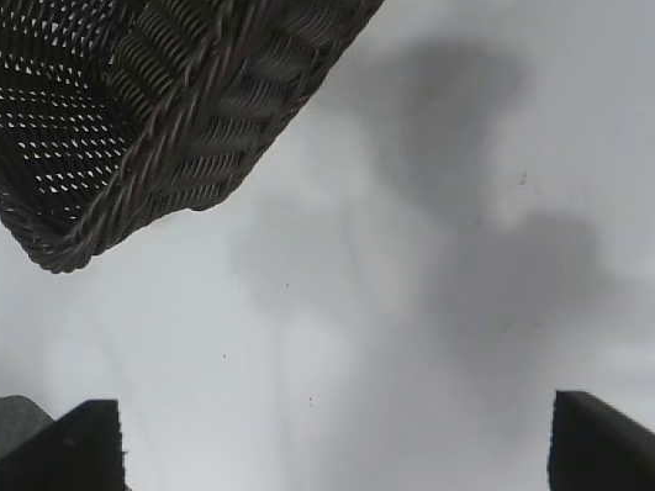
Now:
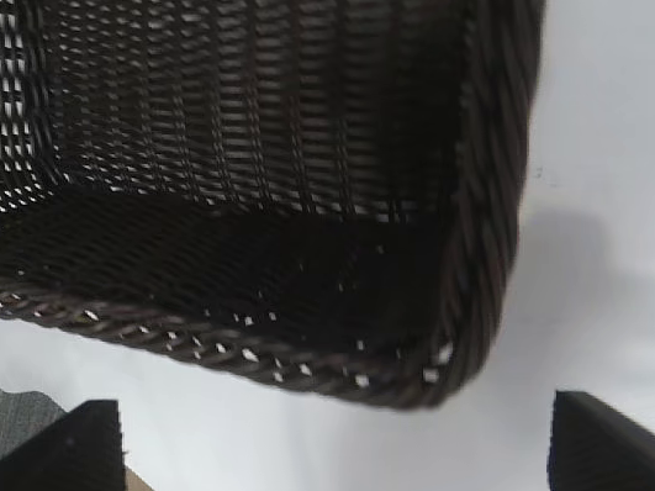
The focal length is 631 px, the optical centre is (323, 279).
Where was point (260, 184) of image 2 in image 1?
moved
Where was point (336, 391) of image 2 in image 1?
moved
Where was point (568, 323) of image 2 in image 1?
[556, 325]
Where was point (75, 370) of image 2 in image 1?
[59, 374]
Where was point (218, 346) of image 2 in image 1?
moved
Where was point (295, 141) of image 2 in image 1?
moved
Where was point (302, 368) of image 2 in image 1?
moved
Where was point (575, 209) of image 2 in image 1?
[564, 210]
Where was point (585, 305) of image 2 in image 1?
[574, 307]
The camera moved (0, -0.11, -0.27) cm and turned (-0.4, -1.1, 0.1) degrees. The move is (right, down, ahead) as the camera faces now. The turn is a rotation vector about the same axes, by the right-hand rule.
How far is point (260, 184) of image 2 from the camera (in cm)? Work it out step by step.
Match in image 1: it moved, so can't triangulate
Estimated depth ≈ 32.5 cm
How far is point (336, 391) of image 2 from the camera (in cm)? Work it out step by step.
Match in image 1: it moved, so can't triangulate
Estimated depth ≈ 19.0 cm
